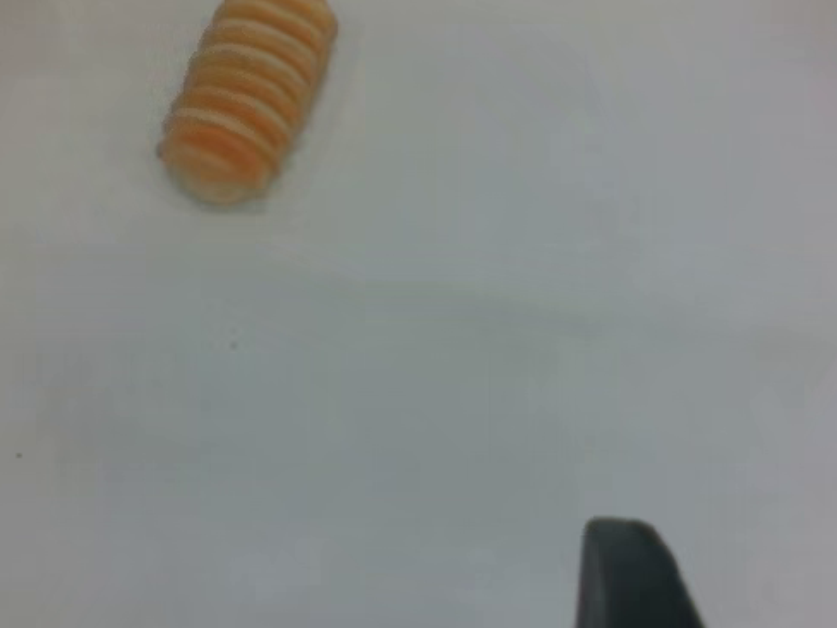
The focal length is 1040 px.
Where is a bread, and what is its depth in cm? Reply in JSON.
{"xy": [251, 84], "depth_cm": 51.0}
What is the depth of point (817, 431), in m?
0.482
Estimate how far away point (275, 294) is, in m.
0.501
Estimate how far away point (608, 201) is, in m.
0.543
